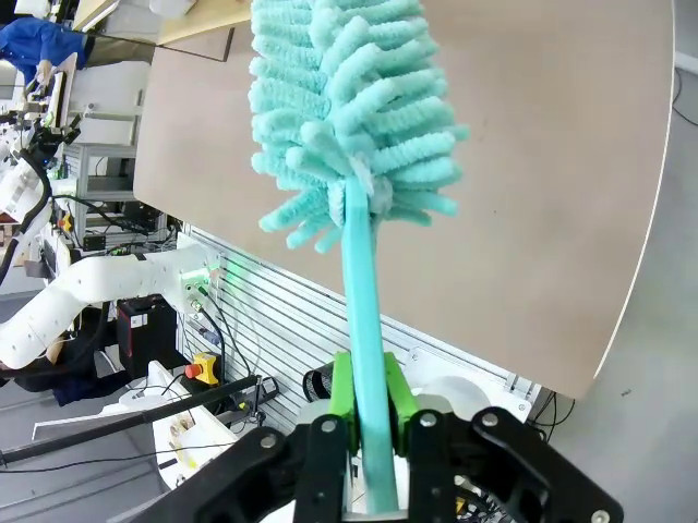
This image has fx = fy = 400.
Between the spot at x=338, y=72 and the spot at x=123, y=351, the lens is nearest to the spot at x=338, y=72.
Between the spot at x=167, y=314 and the spot at x=580, y=455, the one that lies farther from the camera is the spot at x=167, y=314.
The estimated depth of the spot at x=194, y=311 from the camera is 1037 mm.
The spot at x=621, y=173 has a depth from the camera of 350 mm.
